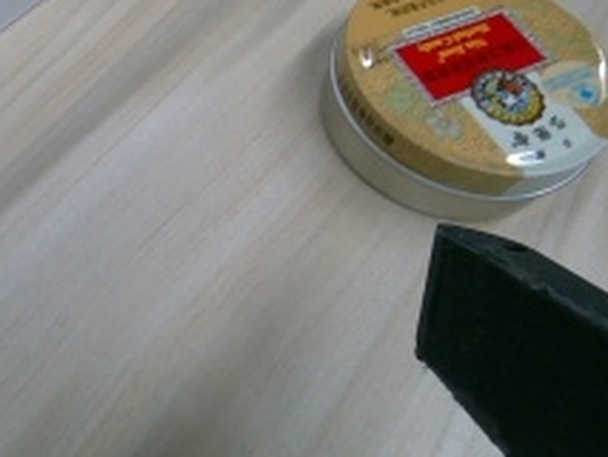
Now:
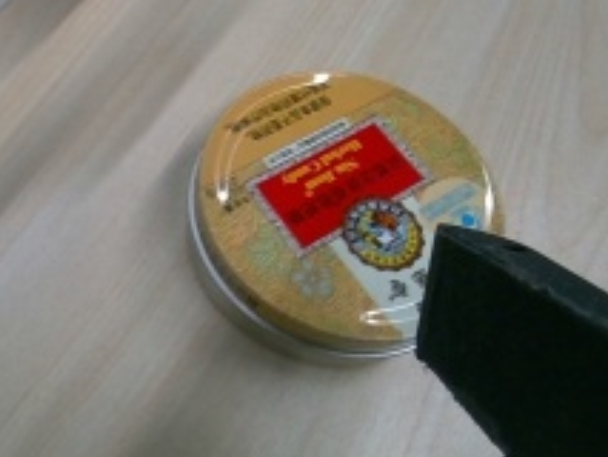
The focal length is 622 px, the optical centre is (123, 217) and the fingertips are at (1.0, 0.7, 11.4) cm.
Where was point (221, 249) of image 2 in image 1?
[363, 93]
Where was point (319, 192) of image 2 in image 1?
[450, 60]
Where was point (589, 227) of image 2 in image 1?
out of view
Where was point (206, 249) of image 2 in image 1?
[347, 98]
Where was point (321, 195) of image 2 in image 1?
[452, 63]
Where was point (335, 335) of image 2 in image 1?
[463, 167]
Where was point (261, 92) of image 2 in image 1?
out of view
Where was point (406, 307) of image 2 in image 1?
[526, 154]
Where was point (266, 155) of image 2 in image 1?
[404, 28]
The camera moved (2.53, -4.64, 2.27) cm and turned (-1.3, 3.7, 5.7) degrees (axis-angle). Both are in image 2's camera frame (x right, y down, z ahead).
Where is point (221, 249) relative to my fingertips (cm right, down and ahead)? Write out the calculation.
Match in image 1: (363, 93)
Lens distortion: small
Without the rotation = (363, 93) rotated by (1.3, -3.7, -5.7) degrees = (305, 60)
Parallax in y = 60 - 249 = -189 px
Pixels from centre = 60 - 217 = -157 px
Depth = (focal length · move down - pixels from centre · move ahead) / parallax = (622 · (-4.64) - (-157) · 2.27) / (-189) = (-2886.08 - (-356.39)) / (-189) = -2529.69 / (-189) = 13.4 cm
Right of the camera = (x - centre x) · depth / focal length = (221 - 123) · 13.4 / 622 = 2.1 cm
Down from the camera = (y - centre y) · depth / focal length = (249 - 217) · 13.4 / 622 = 0.7 cm
Offset = (right, down, depth) - fingertips = (2.1, 0.7, 13.4) - (1.0, 0.7, 11.4) = (1.1, 0.0, 2.0) cm
Would closing now pinch that exact spot? no
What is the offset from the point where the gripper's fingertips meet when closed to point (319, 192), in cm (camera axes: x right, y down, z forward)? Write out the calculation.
Match in image 1: (450, 60)
Lens distortion: small
Without the rotation = (450, 60) rotated by (1.3, -3.7, -5.7) degrees = (385, 21)
Parallax in y = 21 - 192 = -171 px
Pixels from centre = 21 - 217 = -196 px
Depth = (focal length · move down - pixels from centre · move ahead) / parallax = (622 · (-4.64) - (-196) · 2.27) / (-171) = (-2886.08 - (-444.92)) / (-171) = -2441.16 / (-171) = 14.3 cm
Right of the camera = (x - centre x) · depth / focal length = (319 - 123) · 14.3 / 622 = 4.5 cm
Down from the camera = (y - centre y) · depth / focal length = (192 - 217) · 14.3 / 622 = -0.6 cm
Offset = (right, down, depth) - fingertips = (4.5, -0.6, 14.3) - (1.0, 0.7, 11.4) = (3.5, -1.3, 2.9) cm
Would closing now pinch that exact spot? no
